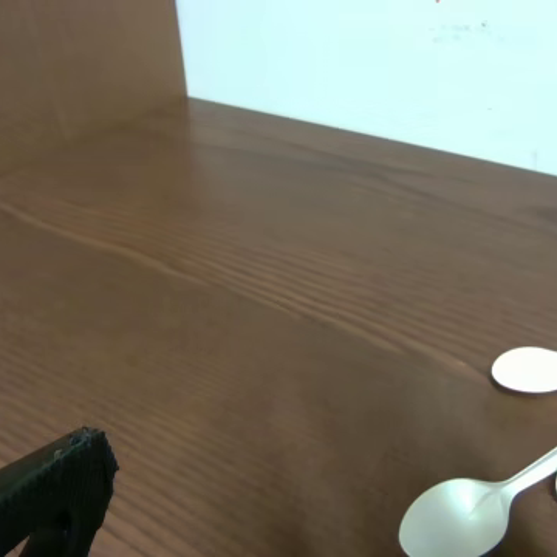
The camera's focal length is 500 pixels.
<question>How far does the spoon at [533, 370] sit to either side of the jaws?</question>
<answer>12.0 centimetres right.</answer>
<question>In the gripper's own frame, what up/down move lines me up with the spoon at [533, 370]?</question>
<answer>11.8 centimetres down.</answer>
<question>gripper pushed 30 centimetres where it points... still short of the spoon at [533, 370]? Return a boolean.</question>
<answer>False</answer>
